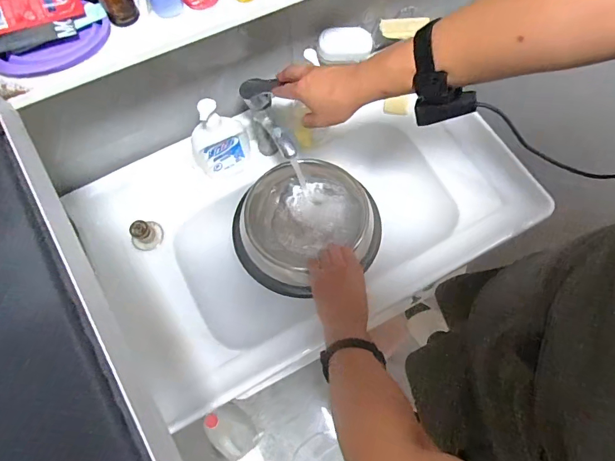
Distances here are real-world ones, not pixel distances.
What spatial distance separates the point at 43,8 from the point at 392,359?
1323 mm

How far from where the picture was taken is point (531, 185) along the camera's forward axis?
73.6 centimetres

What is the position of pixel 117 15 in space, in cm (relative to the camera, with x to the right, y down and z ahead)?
(-22.7, -25.7, 46.8)

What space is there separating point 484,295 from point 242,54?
556 millimetres

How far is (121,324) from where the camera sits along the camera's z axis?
2.219 ft

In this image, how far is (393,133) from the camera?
832 millimetres

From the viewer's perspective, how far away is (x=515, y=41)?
1.120 feet

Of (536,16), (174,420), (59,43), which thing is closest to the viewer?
(536,16)

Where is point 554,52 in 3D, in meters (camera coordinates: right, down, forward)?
(0.210, -0.152, 0.334)

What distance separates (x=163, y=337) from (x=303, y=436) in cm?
78.0

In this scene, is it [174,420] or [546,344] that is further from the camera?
[174,420]

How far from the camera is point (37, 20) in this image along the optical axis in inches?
17.51

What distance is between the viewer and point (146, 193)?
0.776 metres

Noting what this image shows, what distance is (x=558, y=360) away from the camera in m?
0.323

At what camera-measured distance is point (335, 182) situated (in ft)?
2.457

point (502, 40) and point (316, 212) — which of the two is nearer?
point (502, 40)

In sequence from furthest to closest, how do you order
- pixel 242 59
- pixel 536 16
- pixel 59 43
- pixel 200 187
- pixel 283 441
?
pixel 283 441 → pixel 200 187 → pixel 242 59 → pixel 59 43 → pixel 536 16

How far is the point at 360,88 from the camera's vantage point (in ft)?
1.515

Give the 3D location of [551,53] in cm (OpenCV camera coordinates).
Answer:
(20.9, -15.2, 33.6)

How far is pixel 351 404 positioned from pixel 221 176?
0.577 meters

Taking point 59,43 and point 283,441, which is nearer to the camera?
point 59,43

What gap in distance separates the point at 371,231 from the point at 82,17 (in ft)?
1.709

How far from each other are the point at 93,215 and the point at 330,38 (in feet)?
1.760
